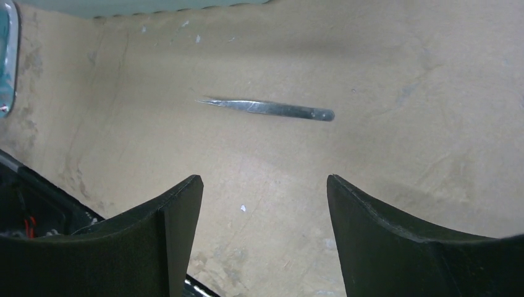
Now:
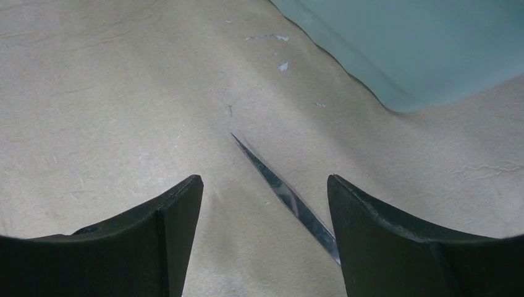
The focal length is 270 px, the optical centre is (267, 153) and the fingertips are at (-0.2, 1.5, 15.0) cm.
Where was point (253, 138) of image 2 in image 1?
[213, 92]
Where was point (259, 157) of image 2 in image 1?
[224, 100]
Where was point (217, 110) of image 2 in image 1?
[186, 95]
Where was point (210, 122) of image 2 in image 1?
[187, 105]
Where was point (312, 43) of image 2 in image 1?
[200, 9]
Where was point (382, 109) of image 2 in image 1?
[266, 5]
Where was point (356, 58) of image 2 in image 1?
out of view
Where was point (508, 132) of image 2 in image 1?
out of view
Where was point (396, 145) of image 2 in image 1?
[289, 19]
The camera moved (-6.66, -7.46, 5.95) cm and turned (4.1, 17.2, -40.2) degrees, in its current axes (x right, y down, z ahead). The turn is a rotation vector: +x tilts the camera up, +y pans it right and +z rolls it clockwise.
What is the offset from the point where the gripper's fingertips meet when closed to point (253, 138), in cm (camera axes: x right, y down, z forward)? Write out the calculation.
Match in image 1: (213, 92)
Lens distortion: small
Without the rotation = (213, 92) rotated by (-4.1, -17.2, 40.2) degrees = (181, 56)
Disparity in y = 56 − 138 = -82 px
Pixels from centre = 56 − 153 = -97 px
Depth = (focal length × move down − pixels from centre × move ahead) / disparity = (270 × (-7.46) − (-97) × 5.95) / (-82) = (-2014.2 − (-577.15)) / (-82) = -1437.05 / (-82) = 17.5 cm
Right of the camera = (x − centre x) × depth / focal length = (253 − 267) × 17.5 / 270 = -0.9 cm
Down from the camera = (y − centre y) × depth / focal length = (138 − 153) × 17.5 / 270 = -1.0 cm
From the fingertips = (right, down, depth) − fingertips = (-0.9, -1.0, 17.5) − (-0.2, 1.5, 15.0) = (-0.7, -2.5, 2.5) cm
Between the fingers? no
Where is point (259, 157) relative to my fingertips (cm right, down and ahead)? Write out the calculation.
Match in image 1: (224, 100)
Lens distortion: small
Without the rotation = (224, 100) rotated by (-4.1, -17.2, 40.2) degrees = (185, 71)
Disparity in y = 71 − 157 = -86 px
Pixels from centre = 71 − 153 = -82 px
Depth = (focal length × move down − pixels from centre × move ahead) / disparity = (270 × (-7.46) − (-82) × 5.95) / (-86) = (-2014.2 − (-487.9)) / (-86) = -1526.3 / (-86) = 17.7 cm
Right of the camera = (x − centre x) × depth / focal length = (259 − 267) × 17.7 / 270 = -0.5 cm
Down from the camera = (y − centre y) × depth / focal length = (157 − 153) × 17.7 / 270 = 0.3 cm
From the fingertips = (right, down, depth) − fingertips = (-0.5, 0.3, 17.7) − (-0.2, 1.5, 15.0) = (-0.3, -1.2, 2.7) cm
Between the fingers? no
